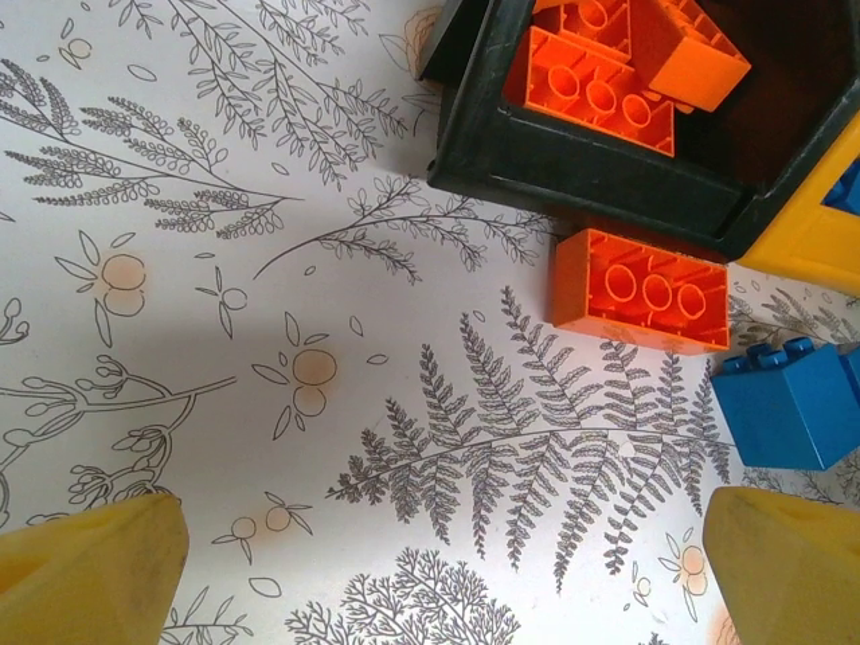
required lateral move for the blue brick @ [789, 403]: right
the red-orange lego @ [620, 289] lateral side vs the fingertips: right
the red-orange lego @ [620, 289] ahead of fingertips along the gripper's axis: 10.0 cm
the blue brick @ [789, 403] axial distance ahead of gripper: 8.5 cm
